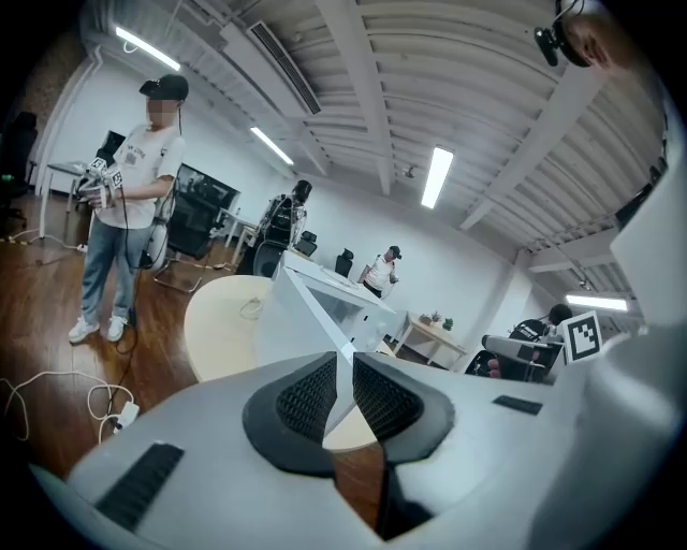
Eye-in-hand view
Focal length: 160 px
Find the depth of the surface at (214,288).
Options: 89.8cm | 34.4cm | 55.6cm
55.6cm
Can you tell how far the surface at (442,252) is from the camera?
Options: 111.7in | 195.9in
111.7in
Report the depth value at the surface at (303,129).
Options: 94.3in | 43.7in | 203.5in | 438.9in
94.3in
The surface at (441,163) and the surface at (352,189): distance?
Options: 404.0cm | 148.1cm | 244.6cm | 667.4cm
244.6cm
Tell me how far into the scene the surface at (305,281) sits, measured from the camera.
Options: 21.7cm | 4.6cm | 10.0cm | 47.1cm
47.1cm
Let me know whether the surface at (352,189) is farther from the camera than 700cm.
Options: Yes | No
No
